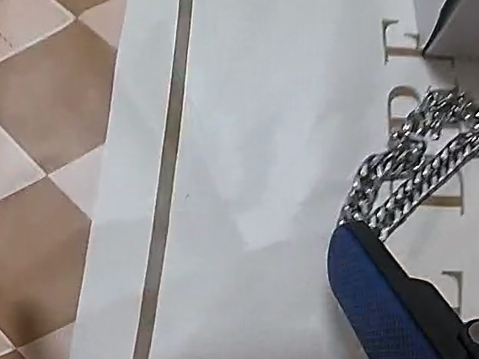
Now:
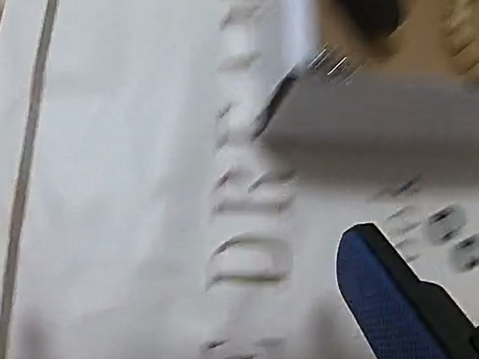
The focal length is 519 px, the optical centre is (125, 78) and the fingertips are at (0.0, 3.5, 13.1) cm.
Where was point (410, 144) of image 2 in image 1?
out of view
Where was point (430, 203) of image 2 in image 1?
out of view
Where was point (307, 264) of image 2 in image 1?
out of view
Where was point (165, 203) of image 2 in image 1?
[335, 122]
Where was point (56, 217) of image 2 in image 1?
[213, 142]
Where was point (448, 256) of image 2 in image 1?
out of view
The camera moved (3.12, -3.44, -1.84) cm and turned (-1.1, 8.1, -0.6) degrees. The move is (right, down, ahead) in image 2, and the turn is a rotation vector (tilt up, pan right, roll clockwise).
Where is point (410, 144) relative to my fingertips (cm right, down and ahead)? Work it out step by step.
Match in image 1: out of view, so can't triangulate
Depth ~ 18.1 cm
Right of the camera ~ 11.2 cm
Down from the camera ~ 2.6 cm
From the fingertips = (right, down, depth) - fingertips = (11.2, 2.6, 18.1) - (0.0, 3.5, 13.1) = (11.2, -0.9, 5.0) cm
Between the fingers? no
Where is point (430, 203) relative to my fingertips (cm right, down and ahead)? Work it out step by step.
Match in image 1: out of view, so can't triangulate
Depth ~ 18.0 cm
Right of the camera ~ 12.4 cm
Down from the camera ~ 5.1 cm
From the fingertips = (right, down, depth) - fingertips = (12.4, 5.1, 18.0) - (0.0, 3.5, 13.1) = (12.4, 1.6, 4.9) cm
Between the fingers? no
